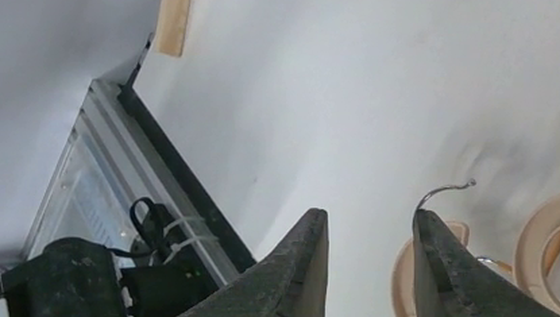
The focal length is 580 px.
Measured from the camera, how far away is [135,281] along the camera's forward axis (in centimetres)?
50.0

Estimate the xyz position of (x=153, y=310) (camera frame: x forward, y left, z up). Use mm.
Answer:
(496, 100, -124)

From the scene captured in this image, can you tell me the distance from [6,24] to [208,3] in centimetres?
22.1

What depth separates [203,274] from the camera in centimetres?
53.3

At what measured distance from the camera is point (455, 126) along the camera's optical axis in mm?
366

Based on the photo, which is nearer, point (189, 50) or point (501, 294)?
point (501, 294)

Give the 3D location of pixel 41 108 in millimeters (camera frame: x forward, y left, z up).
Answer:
(728, 273, 58)

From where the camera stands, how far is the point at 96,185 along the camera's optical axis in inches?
27.62

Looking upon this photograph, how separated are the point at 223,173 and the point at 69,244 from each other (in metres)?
0.139

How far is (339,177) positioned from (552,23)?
0.620 feet

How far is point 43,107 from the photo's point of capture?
0.728 meters

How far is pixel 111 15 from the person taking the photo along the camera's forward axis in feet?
2.285

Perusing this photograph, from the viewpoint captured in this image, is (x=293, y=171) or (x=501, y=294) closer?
(x=501, y=294)

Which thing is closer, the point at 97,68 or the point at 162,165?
the point at 162,165

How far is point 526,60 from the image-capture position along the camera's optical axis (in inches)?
13.06

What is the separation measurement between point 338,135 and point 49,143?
17.88 inches

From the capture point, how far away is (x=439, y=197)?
371 millimetres
